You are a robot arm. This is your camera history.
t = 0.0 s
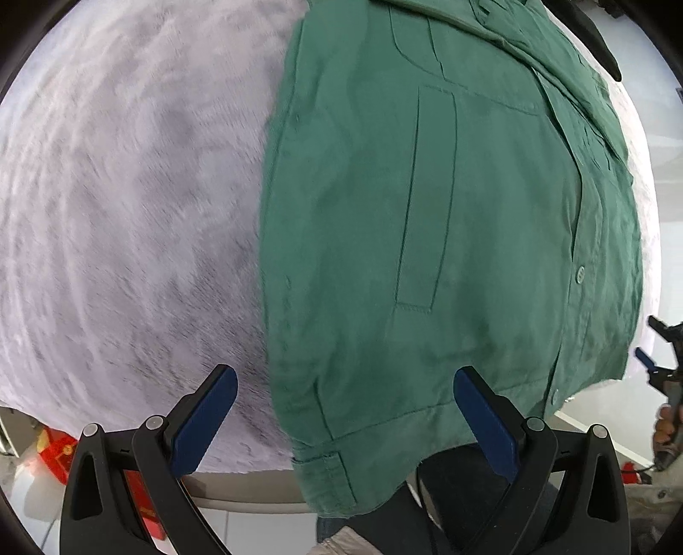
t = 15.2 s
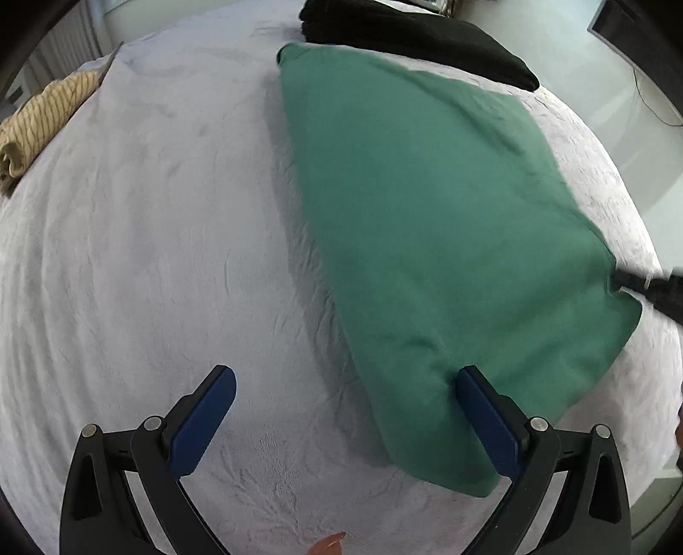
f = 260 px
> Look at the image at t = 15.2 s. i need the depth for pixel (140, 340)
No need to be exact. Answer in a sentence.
The photo places pixel (140, 340) at a depth of 0.15m.
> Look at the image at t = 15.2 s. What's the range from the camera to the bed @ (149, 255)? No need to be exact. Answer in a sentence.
The bed @ (149, 255) has a depth from the camera of 0.17m.
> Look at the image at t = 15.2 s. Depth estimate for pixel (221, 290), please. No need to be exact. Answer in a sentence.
From the lens, pixel (221, 290) is about 0.16m away.
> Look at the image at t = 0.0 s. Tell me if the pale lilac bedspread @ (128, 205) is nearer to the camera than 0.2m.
yep
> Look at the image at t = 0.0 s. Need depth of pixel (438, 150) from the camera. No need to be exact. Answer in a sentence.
Relative to the camera, pixel (438, 150) sits at a depth of 0.11m.
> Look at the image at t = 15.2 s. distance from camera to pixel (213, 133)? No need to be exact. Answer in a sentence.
Pixel (213, 133) has a depth from the camera of 0.19m.
